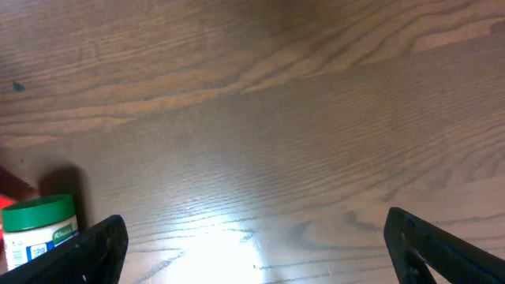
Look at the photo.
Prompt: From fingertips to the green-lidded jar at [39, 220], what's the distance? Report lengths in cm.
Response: Roughly 29.6 cm.

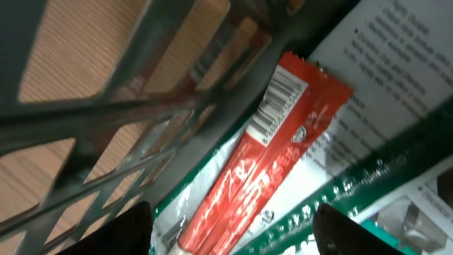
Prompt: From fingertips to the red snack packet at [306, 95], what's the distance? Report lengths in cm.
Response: Roughly 5.8 cm.

